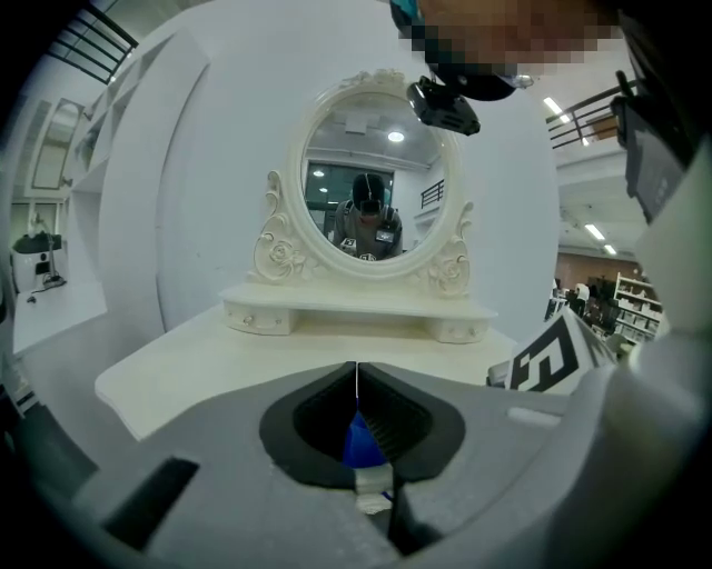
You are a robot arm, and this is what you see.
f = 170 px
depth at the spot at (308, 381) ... 3.1 inches
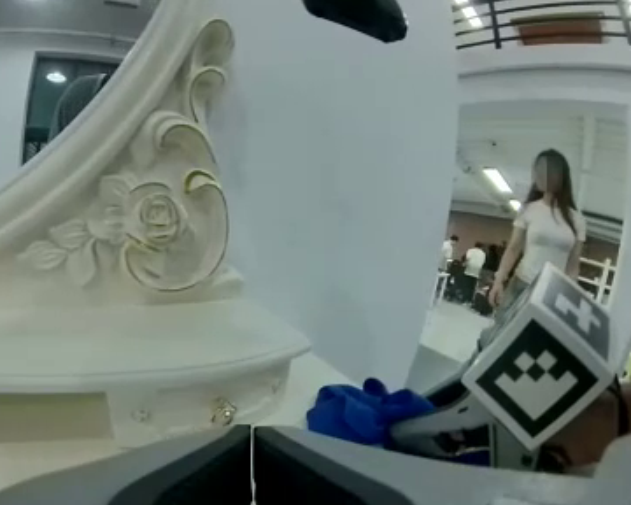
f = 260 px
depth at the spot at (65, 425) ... 5.1 inches
